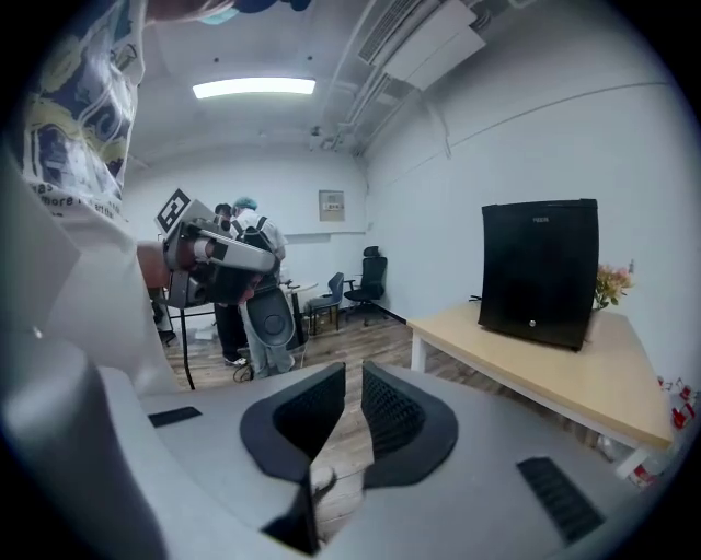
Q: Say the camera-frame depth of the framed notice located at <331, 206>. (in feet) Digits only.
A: 8.6
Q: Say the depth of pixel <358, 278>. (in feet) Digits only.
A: 9.5
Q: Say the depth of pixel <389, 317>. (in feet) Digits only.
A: 8.5
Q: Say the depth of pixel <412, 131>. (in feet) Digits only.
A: 5.2
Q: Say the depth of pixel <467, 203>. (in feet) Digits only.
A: 4.1
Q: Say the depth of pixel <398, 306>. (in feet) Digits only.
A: 7.9
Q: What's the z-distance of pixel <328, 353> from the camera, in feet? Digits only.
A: 5.7
